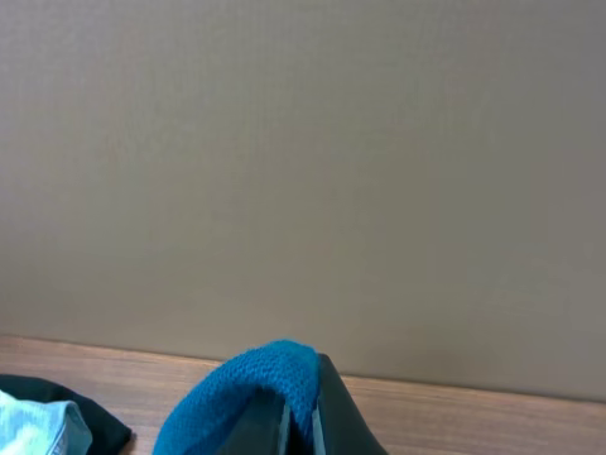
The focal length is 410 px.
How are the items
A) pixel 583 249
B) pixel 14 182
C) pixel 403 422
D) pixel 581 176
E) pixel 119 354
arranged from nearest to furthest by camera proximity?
pixel 581 176 < pixel 583 249 < pixel 14 182 < pixel 403 422 < pixel 119 354

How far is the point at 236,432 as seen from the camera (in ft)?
0.199

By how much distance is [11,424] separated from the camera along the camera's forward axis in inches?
15.82

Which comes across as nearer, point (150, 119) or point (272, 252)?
point (150, 119)

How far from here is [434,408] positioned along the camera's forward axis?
0.558m

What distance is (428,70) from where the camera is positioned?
33.3 cm

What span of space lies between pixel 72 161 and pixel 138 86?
4.82 inches

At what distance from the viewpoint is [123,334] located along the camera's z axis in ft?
1.954

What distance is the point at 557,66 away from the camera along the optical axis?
319 millimetres

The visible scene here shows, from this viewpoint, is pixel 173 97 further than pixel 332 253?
No

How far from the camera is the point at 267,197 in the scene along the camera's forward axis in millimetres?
427

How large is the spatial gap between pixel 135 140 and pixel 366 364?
0.419m

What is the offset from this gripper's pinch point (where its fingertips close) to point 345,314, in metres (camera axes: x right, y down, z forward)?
(0.054, 0.076, 0.425)

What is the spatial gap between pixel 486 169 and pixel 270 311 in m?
0.309

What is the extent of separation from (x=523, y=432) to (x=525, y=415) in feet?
0.095

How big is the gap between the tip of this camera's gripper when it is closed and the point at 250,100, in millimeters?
313

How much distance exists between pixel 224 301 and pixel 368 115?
30.2cm

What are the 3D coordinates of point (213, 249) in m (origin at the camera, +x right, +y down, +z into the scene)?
(-0.104, 0.026, 0.478)

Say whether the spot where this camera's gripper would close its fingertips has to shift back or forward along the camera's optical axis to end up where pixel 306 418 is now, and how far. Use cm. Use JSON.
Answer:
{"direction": "back", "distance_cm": 2.3}

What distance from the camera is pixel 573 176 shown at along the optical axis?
373mm

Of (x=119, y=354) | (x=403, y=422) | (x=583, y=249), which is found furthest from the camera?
(x=119, y=354)

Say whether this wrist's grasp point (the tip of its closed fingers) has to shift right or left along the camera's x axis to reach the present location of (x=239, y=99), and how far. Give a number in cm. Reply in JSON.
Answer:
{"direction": "left", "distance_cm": 5.7}

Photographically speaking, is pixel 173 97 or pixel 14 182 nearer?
pixel 173 97

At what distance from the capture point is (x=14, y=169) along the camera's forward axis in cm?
44.5

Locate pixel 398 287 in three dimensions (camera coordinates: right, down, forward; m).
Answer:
(0.112, 0.071, 0.482)

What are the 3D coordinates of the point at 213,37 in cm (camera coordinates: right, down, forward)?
(-7.4, -15.7, 33.9)

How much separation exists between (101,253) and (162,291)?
87 millimetres
